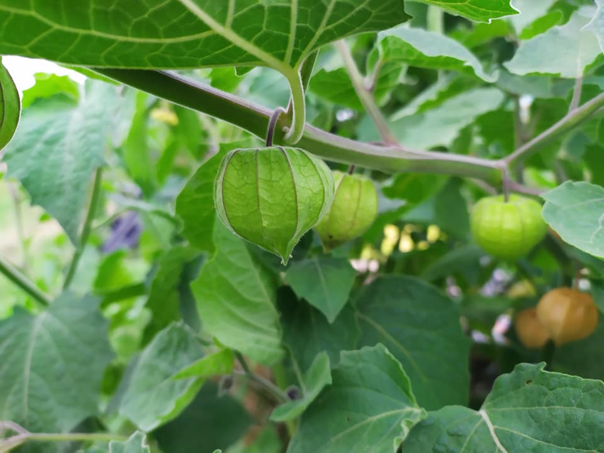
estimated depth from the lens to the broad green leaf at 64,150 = 13.9in
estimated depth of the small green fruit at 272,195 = 9.8in
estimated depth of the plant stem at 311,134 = 11.1in
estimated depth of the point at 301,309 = 13.9in
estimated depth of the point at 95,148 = 13.5in
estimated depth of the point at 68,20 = 8.2in
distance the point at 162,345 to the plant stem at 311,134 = 5.6in
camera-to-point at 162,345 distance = 14.8in
